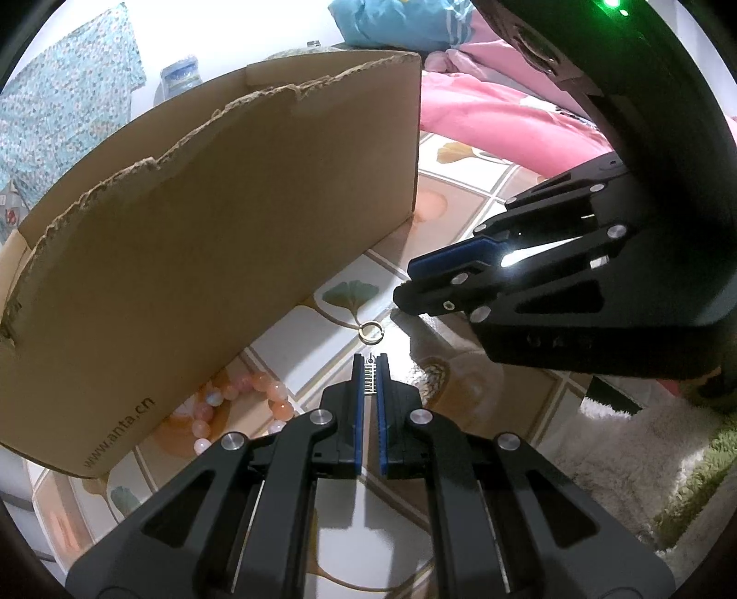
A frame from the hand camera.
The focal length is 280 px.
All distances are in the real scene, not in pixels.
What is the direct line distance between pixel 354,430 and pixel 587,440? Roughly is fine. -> As the crow flies, pixel 354,430 to pixel 587,440 is 123 mm.
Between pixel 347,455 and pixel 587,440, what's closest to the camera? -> From the camera's viewpoint, the closer of pixel 347,455 and pixel 587,440 is pixel 347,455.
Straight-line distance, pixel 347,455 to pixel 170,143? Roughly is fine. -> distance from pixel 347,455 to pixel 170,143 is roughly 299 mm
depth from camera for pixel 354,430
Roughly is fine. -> Pixel 354,430 appears at a camera distance of 76 mm.
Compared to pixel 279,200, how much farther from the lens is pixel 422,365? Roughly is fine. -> Pixel 422,365 is more remote from the camera than pixel 279,200 by 26 mm.
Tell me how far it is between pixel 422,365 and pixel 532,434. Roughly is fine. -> Measured in 3D, the distance from pixel 422,365 to pixel 532,434 is 66 mm.
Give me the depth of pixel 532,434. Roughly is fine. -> The distance between the lens and pixel 532,434 is 106 mm.
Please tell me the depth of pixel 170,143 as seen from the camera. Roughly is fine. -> From the viewpoint of this photo, pixel 170,143 is 196 mm away.
